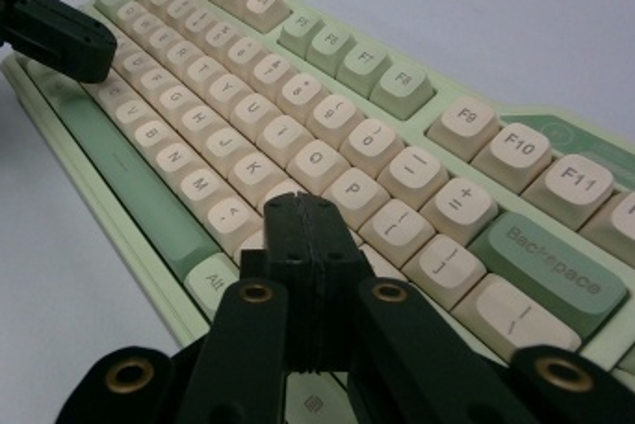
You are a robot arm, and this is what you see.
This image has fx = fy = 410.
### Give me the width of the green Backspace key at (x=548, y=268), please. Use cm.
about 1.7 centimetres

